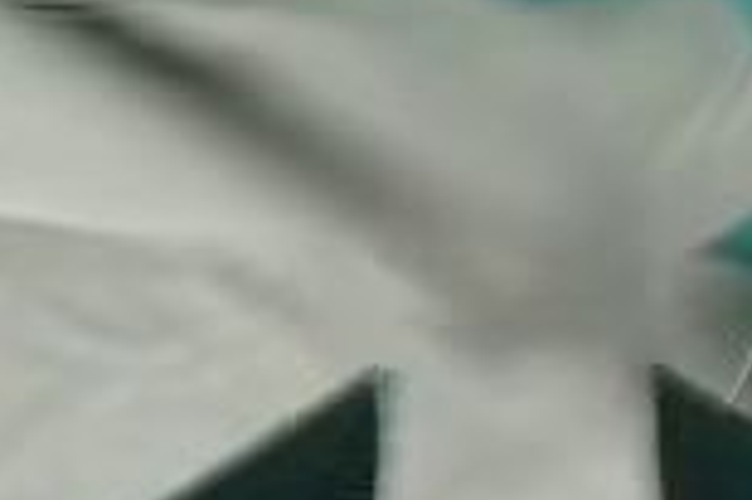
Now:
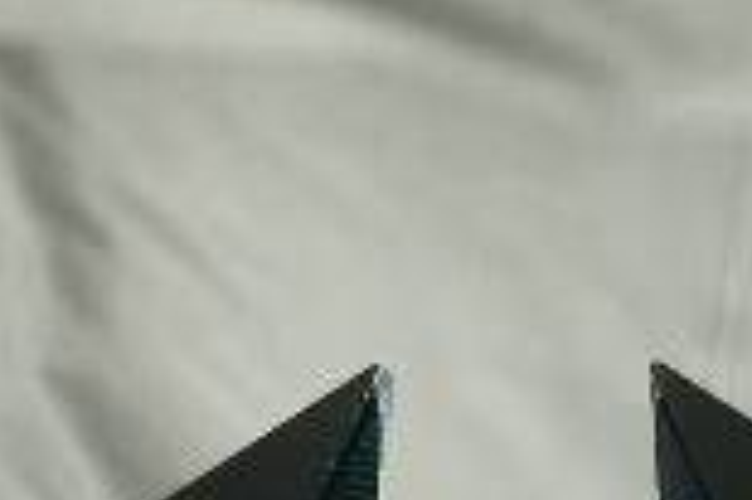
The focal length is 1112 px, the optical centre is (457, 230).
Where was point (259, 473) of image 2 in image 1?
on the gripper
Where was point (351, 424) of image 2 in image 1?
on the gripper
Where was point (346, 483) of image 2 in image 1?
on the gripper
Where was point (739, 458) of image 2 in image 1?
on the gripper
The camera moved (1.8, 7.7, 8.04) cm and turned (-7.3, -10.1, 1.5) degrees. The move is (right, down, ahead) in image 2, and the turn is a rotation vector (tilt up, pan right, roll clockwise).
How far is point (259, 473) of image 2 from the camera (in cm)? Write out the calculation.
Same point in image 1: it moves with the camera, so can't triangulate
Estimated depth: about 12.5 cm
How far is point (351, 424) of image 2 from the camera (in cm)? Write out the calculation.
Same point in image 1: it moves with the camera, so can't triangulate
Estimated depth: about 14.1 cm
